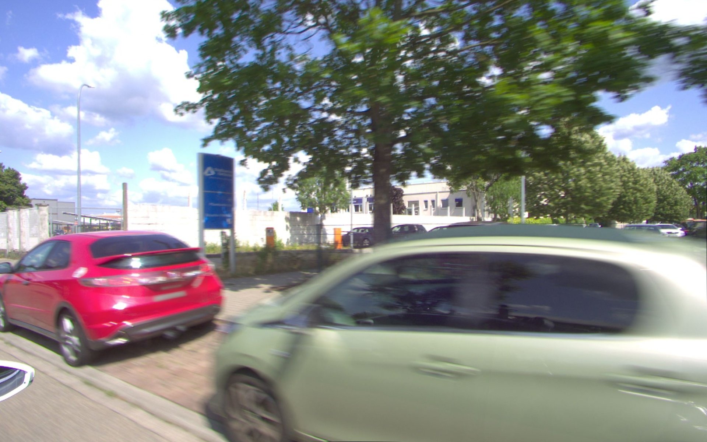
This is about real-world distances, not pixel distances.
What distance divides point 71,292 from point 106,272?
0.44 m

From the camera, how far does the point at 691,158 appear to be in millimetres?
56839

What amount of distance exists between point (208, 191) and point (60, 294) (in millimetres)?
5908

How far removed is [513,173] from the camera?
29.0 ft

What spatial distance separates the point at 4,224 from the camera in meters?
18.9

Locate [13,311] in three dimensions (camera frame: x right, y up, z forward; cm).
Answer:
(-487, -115, 516)

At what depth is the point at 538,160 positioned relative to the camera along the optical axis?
8627 millimetres

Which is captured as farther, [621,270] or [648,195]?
[648,195]

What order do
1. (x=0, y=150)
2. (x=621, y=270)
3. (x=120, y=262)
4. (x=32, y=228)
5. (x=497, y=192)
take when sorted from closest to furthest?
(x=621, y=270) → (x=120, y=262) → (x=32, y=228) → (x=0, y=150) → (x=497, y=192)

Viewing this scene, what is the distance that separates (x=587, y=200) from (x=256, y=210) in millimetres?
20094

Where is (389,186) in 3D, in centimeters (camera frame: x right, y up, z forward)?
(83, 95, 856)

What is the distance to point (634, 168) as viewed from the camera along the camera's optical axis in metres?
32.1

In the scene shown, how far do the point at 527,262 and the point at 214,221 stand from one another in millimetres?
9370

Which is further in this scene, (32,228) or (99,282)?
(32,228)

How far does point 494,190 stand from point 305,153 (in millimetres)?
33462

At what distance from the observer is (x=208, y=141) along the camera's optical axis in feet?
26.1

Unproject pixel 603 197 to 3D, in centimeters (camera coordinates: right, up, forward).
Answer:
(1417, 162, 2052)

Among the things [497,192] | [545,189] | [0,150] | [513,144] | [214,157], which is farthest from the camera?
[497,192]

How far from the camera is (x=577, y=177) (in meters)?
21.2

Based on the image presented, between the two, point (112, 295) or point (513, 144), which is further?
point (513, 144)

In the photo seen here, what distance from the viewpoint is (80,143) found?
54.9 feet

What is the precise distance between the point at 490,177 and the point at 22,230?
67.3 feet

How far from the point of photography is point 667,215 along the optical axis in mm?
43932
